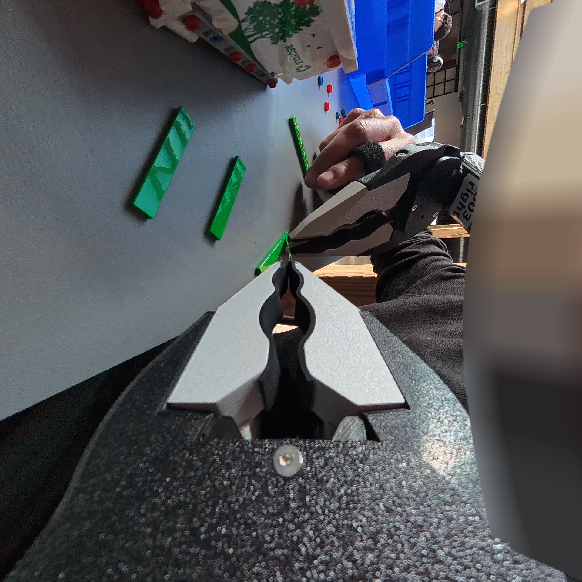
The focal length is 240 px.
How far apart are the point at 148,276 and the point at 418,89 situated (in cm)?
60.3

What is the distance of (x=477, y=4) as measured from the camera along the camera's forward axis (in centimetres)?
438.4

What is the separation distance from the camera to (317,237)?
7.48 inches

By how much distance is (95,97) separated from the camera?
7.3 cm

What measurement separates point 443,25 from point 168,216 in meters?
3.966

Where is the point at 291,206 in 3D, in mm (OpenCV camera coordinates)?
(1, -68, 196)

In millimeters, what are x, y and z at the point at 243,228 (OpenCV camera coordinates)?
(-28, -36, 141)

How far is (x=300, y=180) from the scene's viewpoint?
8.30 inches

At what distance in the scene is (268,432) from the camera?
0.188 m

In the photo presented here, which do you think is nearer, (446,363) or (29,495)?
(29,495)

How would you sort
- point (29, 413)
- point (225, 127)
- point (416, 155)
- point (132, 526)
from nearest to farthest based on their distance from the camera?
point (132, 526), point (29, 413), point (225, 127), point (416, 155)

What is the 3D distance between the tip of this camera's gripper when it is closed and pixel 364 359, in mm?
87

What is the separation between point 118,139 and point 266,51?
0.088 meters

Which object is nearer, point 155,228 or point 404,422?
point 404,422

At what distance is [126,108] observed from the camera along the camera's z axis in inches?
3.20

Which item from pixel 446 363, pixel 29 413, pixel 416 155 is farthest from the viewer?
pixel 446 363

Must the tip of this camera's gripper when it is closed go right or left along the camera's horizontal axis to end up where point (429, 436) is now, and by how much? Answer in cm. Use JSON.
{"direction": "right", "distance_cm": 3.3}

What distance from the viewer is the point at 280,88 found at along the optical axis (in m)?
0.173

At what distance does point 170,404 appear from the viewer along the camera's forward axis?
6.4cm

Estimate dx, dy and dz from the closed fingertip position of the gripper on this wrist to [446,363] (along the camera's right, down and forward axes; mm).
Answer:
(149, 84, 82)

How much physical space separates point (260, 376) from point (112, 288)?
0.056 metres

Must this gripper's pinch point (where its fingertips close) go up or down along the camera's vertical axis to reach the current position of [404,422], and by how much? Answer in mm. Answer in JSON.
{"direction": "down", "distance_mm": 47}

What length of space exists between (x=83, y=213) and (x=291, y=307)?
2.588 feet

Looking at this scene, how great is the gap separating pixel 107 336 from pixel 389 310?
0.310 meters

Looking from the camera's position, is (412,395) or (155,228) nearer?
(412,395)

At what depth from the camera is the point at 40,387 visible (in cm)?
6.4

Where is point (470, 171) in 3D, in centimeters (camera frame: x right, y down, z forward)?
(15.0, -10.0, 20.3)
